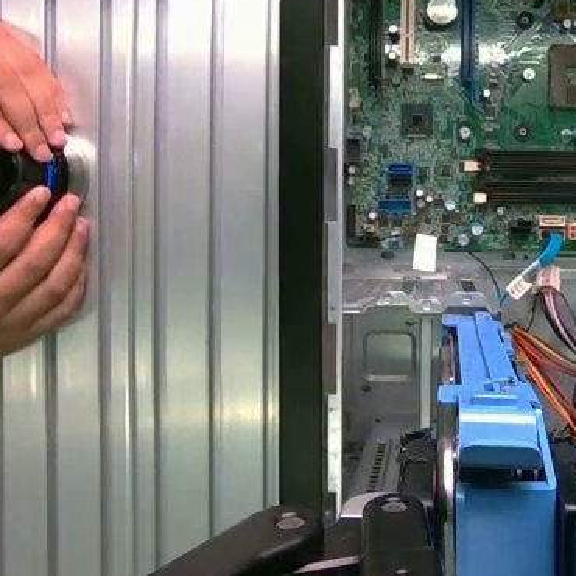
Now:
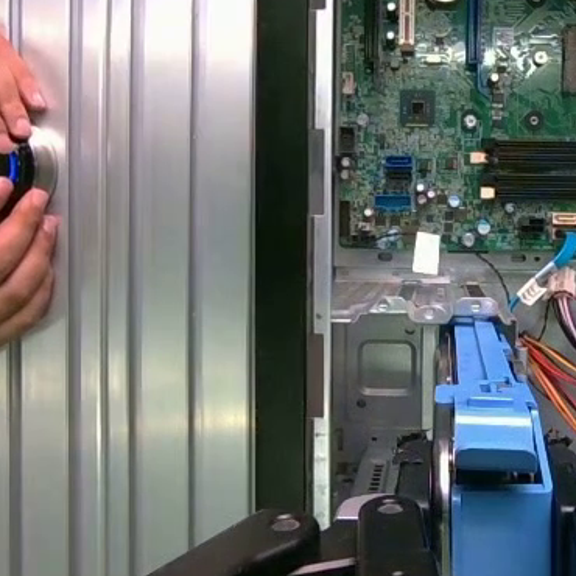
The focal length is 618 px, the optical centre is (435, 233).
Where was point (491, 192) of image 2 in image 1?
[483, 197]
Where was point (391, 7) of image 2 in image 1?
[393, 29]
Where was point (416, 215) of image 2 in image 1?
[416, 218]
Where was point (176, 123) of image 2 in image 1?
[197, 134]
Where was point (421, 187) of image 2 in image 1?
[420, 192]
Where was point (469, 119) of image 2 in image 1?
[464, 130]
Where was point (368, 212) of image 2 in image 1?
[372, 215]
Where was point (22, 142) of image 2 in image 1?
[58, 151]
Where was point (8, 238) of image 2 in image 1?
[47, 240]
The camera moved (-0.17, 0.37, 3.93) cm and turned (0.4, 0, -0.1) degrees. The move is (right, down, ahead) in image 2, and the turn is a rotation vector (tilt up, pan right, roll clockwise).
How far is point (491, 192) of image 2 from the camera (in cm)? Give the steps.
Same point in image 1: (483, 197)
Lens distortion: small
Without the rotation = (483, 197) rotated by (-0.4, 0, 0.1) degrees = (483, 201)
Shift in y = 201 - 192 = 9 px, too small to triangulate
Depth: about 36.0 cm
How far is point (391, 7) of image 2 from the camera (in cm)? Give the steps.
Same point in image 1: (393, 29)
Lens distortion: small
Without the rotation = (393, 29) rotated by (-0.4, 0, 0.1) degrees = (393, 34)
Shift in y = 34 - 7 = 27 px
Pixels from centre = 34 - 233 = -199 px
Depth = (focal length * move down - pixels from centre * move ahead) / shift = (618 * 0.37 - (-199) * 3.93) / 27 = (228.66 - (-782.07)) / 27 = 1010.73 / 27 = 37.4 cm
